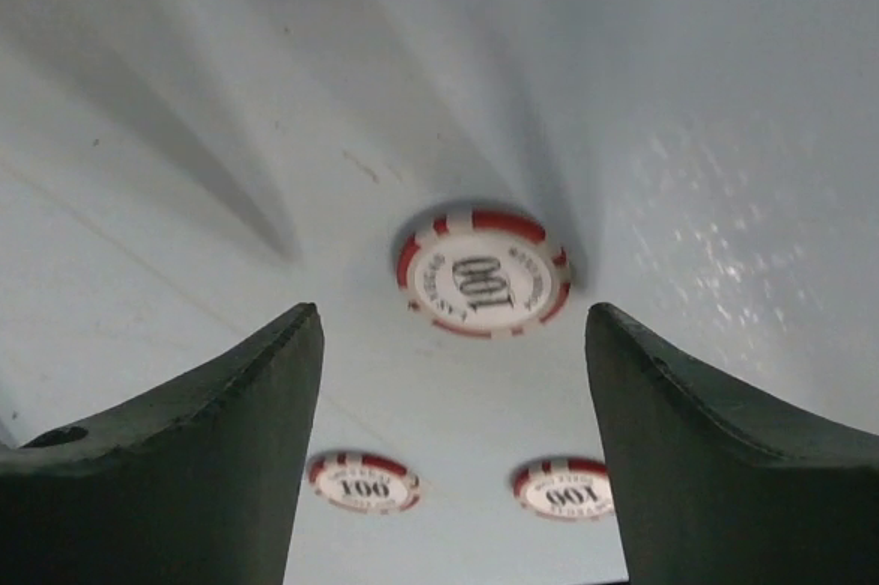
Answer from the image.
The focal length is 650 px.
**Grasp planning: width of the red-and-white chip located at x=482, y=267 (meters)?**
0.040 m.

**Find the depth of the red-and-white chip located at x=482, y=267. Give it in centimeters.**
14.9 cm.

